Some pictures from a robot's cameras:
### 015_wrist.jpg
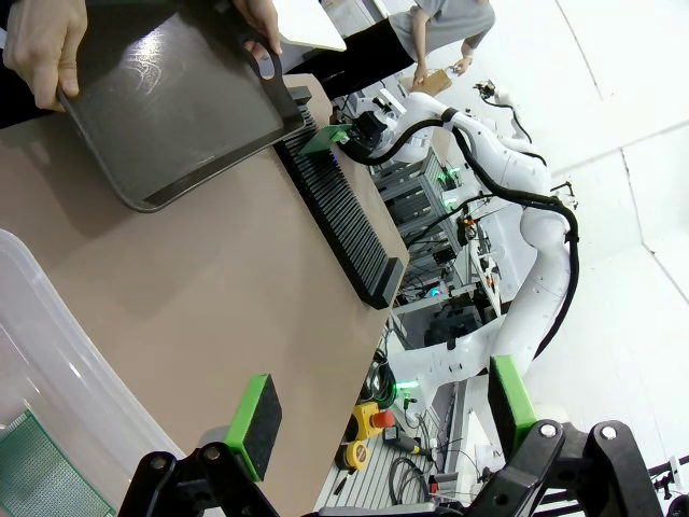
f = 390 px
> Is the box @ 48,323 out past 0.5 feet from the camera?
yes
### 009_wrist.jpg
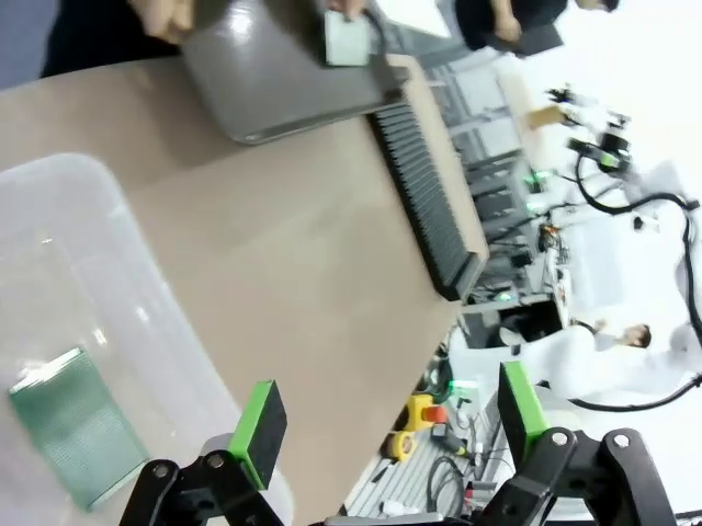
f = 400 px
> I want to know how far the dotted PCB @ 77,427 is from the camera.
~0.8 feet
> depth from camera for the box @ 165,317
~0.8 feet
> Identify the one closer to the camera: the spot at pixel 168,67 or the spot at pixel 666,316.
the spot at pixel 168,67
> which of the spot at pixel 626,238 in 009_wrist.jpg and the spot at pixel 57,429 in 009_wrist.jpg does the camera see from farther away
the spot at pixel 626,238 in 009_wrist.jpg
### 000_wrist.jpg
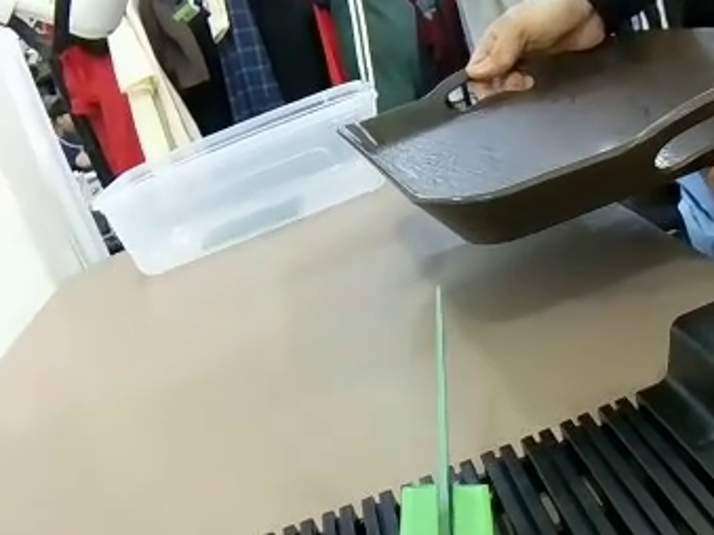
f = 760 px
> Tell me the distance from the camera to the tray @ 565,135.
~1.6 feet
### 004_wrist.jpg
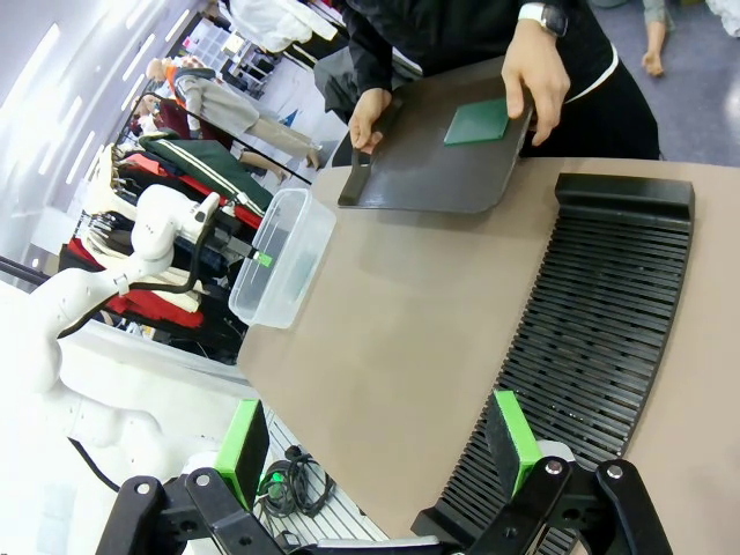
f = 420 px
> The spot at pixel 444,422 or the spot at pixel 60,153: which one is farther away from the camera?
the spot at pixel 60,153
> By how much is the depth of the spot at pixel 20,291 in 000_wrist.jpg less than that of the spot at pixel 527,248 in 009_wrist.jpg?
1.5 feet
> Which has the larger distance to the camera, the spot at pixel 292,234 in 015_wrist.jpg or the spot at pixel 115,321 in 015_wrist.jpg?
the spot at pixel 292,234 in 015_wrist.jpg
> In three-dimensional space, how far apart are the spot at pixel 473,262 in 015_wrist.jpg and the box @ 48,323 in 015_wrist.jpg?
~8.7 feet
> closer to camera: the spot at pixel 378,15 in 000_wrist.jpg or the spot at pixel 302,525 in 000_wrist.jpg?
the spot at pixel 302,525 in 000_wrist.jpg
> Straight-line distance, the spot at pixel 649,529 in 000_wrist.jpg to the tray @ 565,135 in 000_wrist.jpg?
~1.1 feet
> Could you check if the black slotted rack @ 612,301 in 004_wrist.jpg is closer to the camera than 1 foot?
no
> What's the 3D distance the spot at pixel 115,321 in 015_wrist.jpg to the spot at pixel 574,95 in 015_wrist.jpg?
~14.4 feet
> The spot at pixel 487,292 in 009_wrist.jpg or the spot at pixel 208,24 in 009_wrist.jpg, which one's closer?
the spot at pixel 208,24 in 009_wrist.jpg
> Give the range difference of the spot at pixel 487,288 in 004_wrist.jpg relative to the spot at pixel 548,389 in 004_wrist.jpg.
~0.5 feet
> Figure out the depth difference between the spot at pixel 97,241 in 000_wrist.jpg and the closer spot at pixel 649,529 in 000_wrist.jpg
~7.3 feet
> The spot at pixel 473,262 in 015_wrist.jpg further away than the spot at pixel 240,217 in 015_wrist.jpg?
yes
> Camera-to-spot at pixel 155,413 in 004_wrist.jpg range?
~6.1 feet
